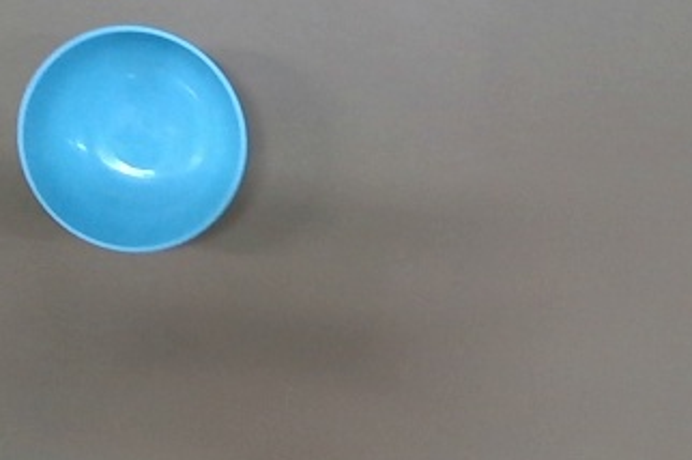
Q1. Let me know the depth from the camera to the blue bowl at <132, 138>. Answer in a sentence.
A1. The camera is separated from the blue bowl at <132, 138> by 20.9 in.

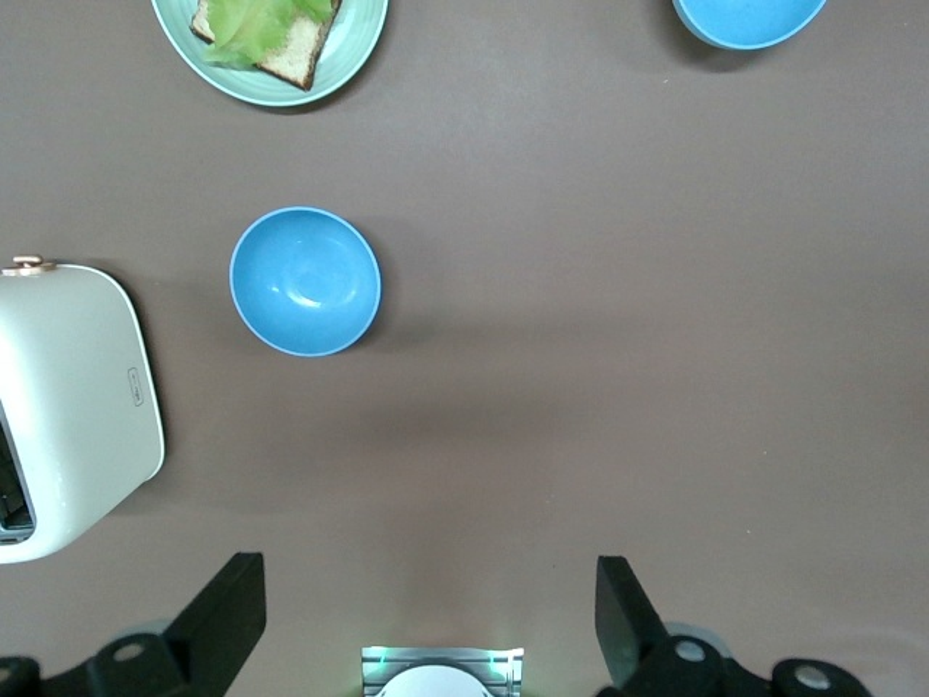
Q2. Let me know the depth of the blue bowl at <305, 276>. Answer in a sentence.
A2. The camera is separated from the blue bowl at <305, 276> by 21.2 in.

